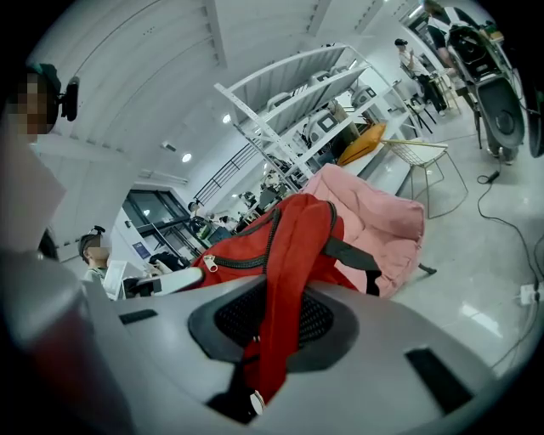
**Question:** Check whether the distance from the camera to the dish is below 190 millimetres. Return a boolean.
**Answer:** not in frame

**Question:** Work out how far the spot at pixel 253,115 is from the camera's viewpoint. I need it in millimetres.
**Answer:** 828

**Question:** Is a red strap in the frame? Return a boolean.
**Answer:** true

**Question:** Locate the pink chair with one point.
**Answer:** 374,212

